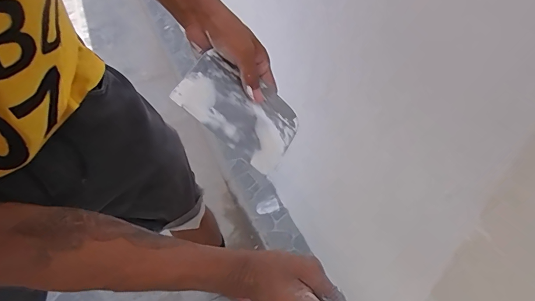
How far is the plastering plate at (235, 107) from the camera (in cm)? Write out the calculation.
Endpoints: (189, 70), (286, 150)
True size: about 14.3 cm
Apparent size = sqrt((286 - 189)^2 + (150 - 70)^2) = 126 px
Focal length: about 380 px
Depth = focal length * true size / apparent size = 380 * 14.3 / 126 = 43.1 cm
